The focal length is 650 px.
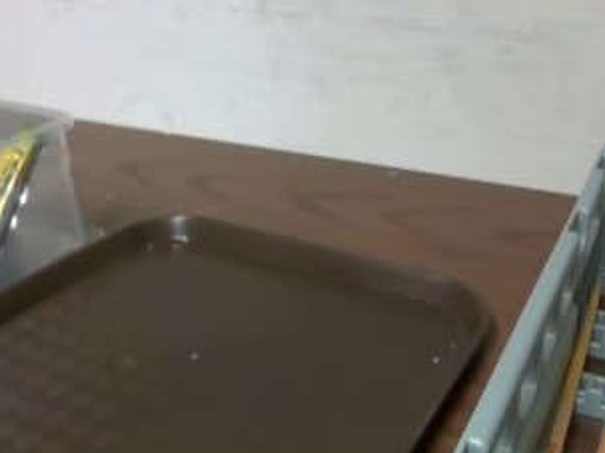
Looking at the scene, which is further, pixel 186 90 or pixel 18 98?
pixel 18 98

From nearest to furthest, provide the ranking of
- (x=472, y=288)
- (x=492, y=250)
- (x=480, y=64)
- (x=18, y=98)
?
(x=472, y=288) < (x=492, y=250) < (x=480, y=64) < (x=18, y=98)

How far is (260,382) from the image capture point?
0.365 m

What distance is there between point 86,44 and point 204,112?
0.158m

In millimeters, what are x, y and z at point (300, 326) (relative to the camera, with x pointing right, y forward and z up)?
(0, 410, -63)

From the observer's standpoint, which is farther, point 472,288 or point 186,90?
point 186,90

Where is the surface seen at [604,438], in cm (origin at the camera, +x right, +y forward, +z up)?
(14.5, 28.7, -10.2)

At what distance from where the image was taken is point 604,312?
1.236 ft

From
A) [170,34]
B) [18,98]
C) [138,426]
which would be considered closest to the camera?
[138,426]

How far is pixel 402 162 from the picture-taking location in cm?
63.8

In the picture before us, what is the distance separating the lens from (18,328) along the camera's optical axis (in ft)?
1.423

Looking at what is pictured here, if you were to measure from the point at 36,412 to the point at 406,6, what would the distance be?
16.83 inches

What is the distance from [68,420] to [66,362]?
0.170 feet

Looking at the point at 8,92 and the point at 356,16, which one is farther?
the point at 8,92

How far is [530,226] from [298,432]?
28.8cm

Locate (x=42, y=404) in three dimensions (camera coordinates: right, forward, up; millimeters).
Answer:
(-135, 366, -95)

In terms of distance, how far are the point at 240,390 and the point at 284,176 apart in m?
0.312

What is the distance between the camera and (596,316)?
0.370 meters

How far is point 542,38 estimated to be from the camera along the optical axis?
526mm

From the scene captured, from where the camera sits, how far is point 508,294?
1.409ft

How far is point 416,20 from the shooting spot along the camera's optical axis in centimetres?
57.5

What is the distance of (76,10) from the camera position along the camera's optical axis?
0.768 metres

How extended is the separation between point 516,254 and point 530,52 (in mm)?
181
